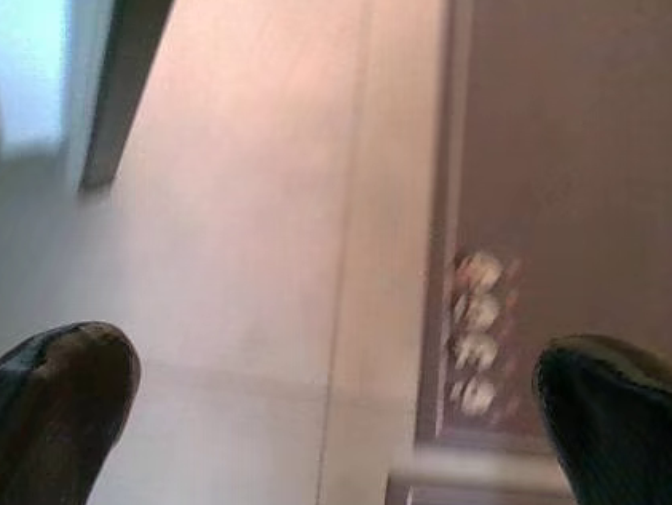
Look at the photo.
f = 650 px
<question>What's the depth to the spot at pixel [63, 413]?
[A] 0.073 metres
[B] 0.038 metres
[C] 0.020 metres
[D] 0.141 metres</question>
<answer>[A] 0.073 metres</answer>
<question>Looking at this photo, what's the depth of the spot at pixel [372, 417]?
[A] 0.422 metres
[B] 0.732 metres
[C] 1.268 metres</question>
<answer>[B] 0.732 metres</answer>
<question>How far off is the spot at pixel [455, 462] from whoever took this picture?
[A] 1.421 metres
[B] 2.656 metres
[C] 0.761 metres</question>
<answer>[C] 0.761 metres</answer>
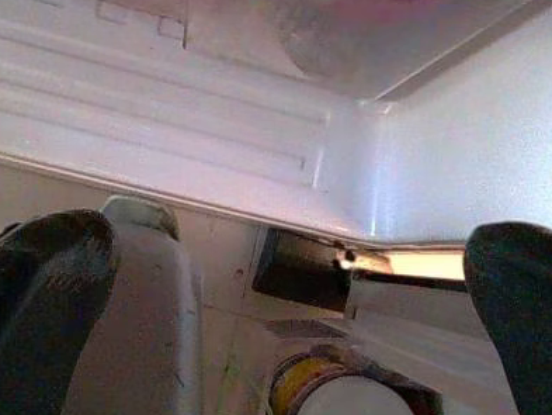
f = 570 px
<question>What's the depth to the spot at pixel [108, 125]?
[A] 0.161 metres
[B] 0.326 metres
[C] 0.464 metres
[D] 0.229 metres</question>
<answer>[C] 0.464 metres</answer>
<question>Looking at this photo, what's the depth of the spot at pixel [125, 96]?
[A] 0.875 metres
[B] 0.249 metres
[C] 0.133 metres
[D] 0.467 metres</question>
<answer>[D] 0.467 metres</answer>
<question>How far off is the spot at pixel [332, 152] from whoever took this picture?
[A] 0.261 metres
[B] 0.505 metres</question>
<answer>[B] 0.505 metres</answer>
